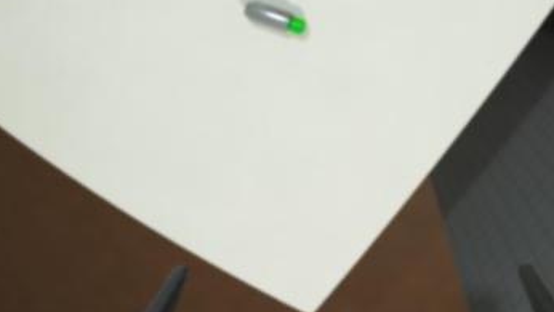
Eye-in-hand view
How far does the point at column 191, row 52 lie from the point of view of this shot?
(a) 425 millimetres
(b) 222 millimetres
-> (a)
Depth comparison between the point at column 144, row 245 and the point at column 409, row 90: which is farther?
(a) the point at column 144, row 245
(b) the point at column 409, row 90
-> (a)
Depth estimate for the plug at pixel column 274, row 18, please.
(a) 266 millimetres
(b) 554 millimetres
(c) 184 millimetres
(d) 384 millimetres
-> (d)
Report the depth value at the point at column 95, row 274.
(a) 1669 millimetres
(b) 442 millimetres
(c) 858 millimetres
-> (a)
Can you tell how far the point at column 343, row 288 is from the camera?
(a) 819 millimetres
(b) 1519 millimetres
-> (b)
